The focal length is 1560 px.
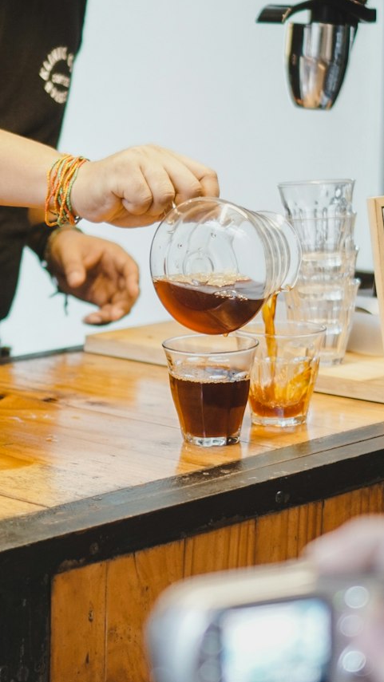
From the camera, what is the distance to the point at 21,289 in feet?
12.7

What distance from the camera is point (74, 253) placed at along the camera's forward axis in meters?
2.38

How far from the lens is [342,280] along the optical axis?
2.06 metres

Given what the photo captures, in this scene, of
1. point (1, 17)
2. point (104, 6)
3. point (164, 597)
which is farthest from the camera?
point (104, 6)

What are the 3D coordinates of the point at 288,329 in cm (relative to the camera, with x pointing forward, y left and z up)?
(181, -11, 1)

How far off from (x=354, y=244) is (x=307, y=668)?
1331 mm

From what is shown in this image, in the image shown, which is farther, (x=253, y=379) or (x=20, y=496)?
(x=253, y=379)

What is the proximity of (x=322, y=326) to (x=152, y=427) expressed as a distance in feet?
0.92

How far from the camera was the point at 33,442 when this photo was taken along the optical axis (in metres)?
1.73

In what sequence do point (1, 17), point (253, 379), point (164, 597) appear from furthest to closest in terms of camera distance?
point (1, 17)
point (253, 379)
point (164, 597)

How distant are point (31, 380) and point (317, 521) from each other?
21.6 inches

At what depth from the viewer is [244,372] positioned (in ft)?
5.53

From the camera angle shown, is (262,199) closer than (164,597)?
No

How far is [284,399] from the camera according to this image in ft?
5.85

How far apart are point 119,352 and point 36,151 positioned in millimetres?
473

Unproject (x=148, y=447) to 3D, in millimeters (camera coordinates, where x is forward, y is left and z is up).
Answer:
(1711, 47, -118)

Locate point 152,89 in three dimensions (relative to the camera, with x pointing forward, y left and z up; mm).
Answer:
(4031, 101, 647)

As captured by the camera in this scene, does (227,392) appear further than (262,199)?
No

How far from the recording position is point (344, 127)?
4.49 metres

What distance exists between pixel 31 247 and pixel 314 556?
5.96ft

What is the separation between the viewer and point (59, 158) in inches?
70.4

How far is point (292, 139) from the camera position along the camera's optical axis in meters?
4.40

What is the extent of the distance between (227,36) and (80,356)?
2137 millimetres
